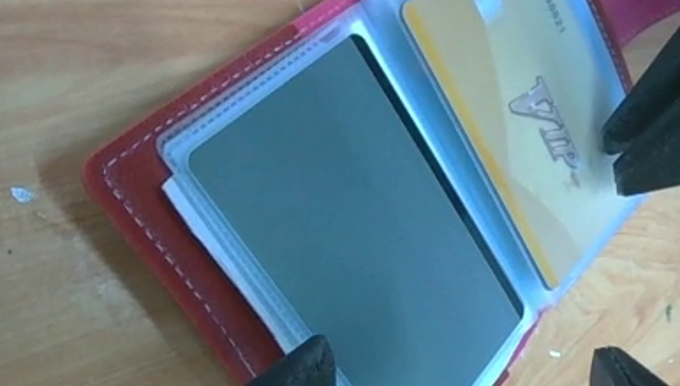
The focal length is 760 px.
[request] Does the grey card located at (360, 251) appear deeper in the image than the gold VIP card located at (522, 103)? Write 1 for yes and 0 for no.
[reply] 0
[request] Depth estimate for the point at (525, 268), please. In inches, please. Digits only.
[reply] 7.9
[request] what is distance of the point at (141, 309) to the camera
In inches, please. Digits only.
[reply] 6.2
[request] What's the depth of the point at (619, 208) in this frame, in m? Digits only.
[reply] 0.221
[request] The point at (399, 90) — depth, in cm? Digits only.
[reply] 18.2
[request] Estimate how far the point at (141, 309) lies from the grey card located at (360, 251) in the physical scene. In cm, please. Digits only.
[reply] 4.7
